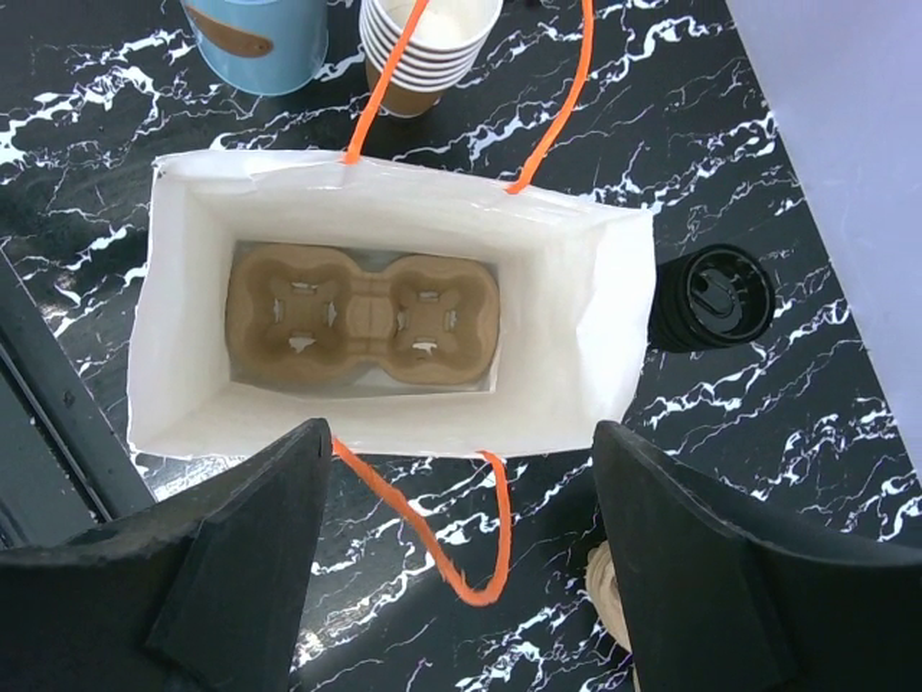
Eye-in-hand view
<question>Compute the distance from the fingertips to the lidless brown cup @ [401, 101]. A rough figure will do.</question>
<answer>38 cm</answer>
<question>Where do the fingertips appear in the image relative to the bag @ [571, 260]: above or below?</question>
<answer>below</answer>
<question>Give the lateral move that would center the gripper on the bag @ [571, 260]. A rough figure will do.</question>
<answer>6 cm right</answer>
